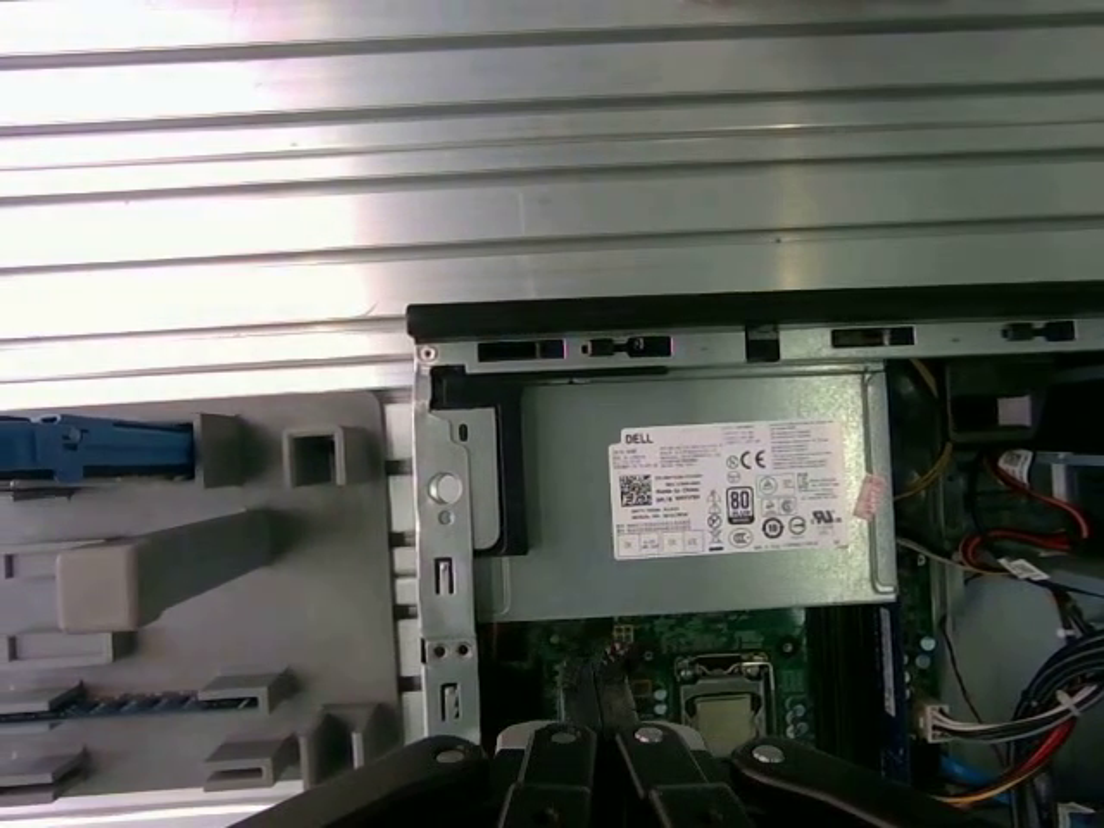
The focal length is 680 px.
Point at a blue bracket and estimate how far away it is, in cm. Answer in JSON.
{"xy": [59, 447], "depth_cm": 23.9}
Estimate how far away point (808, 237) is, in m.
0.38
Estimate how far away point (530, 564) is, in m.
0.22
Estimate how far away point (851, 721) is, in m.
0.35
